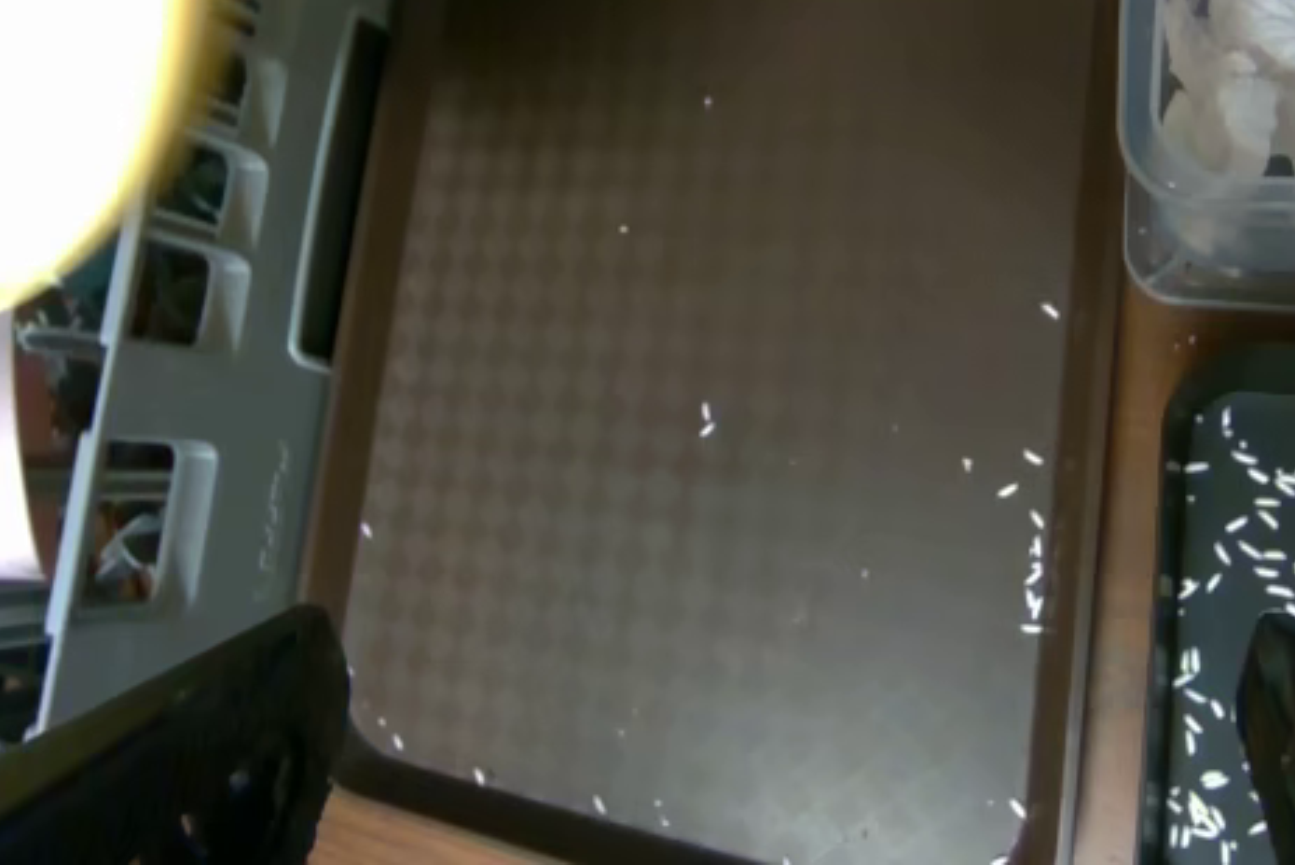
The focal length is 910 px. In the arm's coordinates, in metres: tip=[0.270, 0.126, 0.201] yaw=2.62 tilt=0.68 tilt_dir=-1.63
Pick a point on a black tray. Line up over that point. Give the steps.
Black tray: pixel (1257, 379)
Where the gripper would land: (1005, 570)
Error right in the image ≈ 0.077 m
Error up in the image ≈ 0.057 m
Image right, in the arm's axes = (cos(yaw), sin(yaw)) = (cos(2.62), sin(2.62)) = (-0.867, 0.498)
Image up, in the arm's axes = (-sin(yaw), cos(yaw)) = (-0.498, -0.867)
Move = error right * image right + error up * image up = 0.077 * (-0.867, 0.498) + 0.057 * (-0.498, -0.867) = (-0.095, -0.011) m
Target = tip + move = (0.270, 0.126) + (-0.095, -0.011) = (0.175, 0.115) m
Length of the move = sqrt((-0.095)^2 + (-0.011)^2) = 0.096 m
Already lined up (within 0.02 m)? 0.096 >= 0.02, so no
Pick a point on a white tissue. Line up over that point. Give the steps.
White tissue: pixel (1265, 104)
Where the gripper would land: (1005, 570)
Error right in the image ≈ 0.081 m
Error up in the image ≈ 0.133 m
Image right, in the arm's axes = (cos(yaw), sin(yaw)) = (cos(2.62), sin(2.62)) = (-0.867, 0.498)
Image up, in the arm's axes = (-sin(yaw), cos(yaw)) = (-0.498, -0.867)
Move = error right * image right + error up * image up = 0.081 * (-0.867, 0.498) + 0.133 * (-0.498, -0.867) = (-0.136, -0.075) m
Target = tip + move = (0.270, 0.126) + (-0.136, -0.075) = (0.134, 0.051) m
Length of the move = sqrt((-0.136)^2 + (-0.075)^2) = 0.155 m
Already lined up (within 0.02 m)? 0.155 >= 0.02, so no
